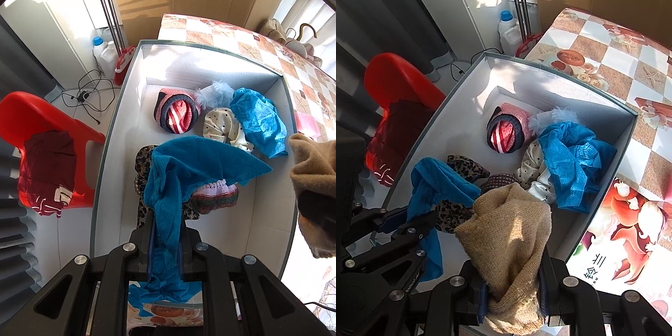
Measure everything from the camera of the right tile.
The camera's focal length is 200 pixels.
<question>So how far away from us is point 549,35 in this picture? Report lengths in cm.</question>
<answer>34.5 cm.</answer>
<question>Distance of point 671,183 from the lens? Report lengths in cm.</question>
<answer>22.1 cm.</answer>
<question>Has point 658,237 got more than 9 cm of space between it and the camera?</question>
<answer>Yes.</answer>
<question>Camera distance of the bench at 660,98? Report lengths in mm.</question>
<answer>266 mm.</answer>
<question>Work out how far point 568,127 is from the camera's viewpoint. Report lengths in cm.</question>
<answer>20.8 cm.</answer>
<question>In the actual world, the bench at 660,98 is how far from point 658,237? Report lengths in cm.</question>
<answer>25.2 cm.</answer>
